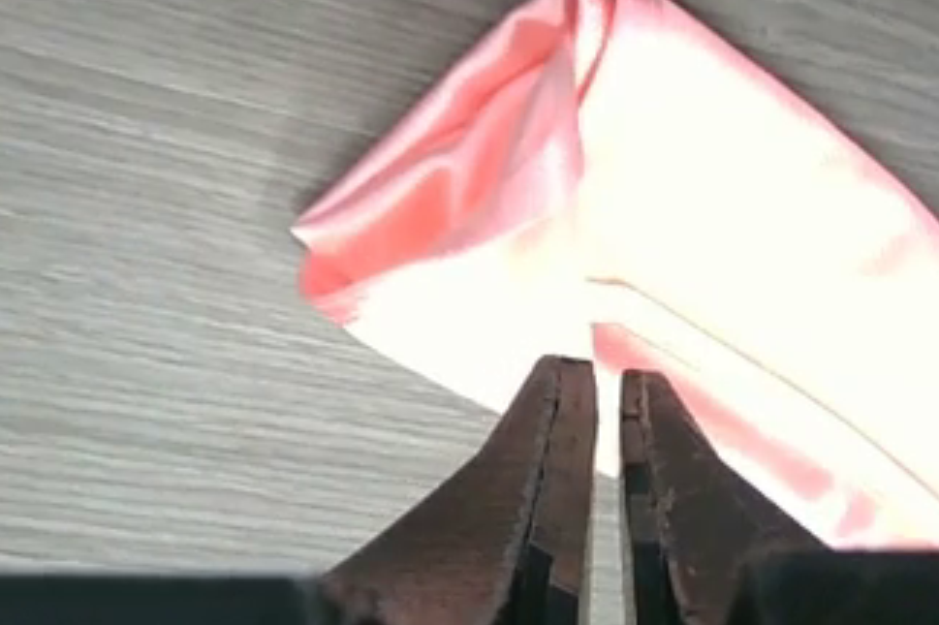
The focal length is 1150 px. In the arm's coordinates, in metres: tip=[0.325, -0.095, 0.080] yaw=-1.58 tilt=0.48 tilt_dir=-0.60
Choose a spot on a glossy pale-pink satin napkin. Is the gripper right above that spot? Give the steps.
Glossy pale-pink satin napkin: pixel (609, 190)
Where the gripper would land: (520, 217)
Error right in the image ≈ 0.018 m
Error up in the image ≈ -0.003 m
Image right, in the arm's axes = (cos(yaw), sin(yaw)) = (cos(-1.58), sin(-1.58)) = (-0.009, -1.000)
Image up, in the arm's axes = (-sin(yaw), cos(yaw)) = (1.000, -0.009)
Move = error right × image right + error up × image up = 0.018 × (-0.009, -1.000) + (-0.003) × (1.000, -0.009) = (-0.003, -0.018) m
Goal = tip + move = (0.325, -0.095) + (-0.003, -0.018) = (0.322, -0.113) m
Length of the move = √((-0.003)² + (-0.018)²) = 0.018 m
Lined up (within 0.02 m)? 0.018 < 0.02, so yes
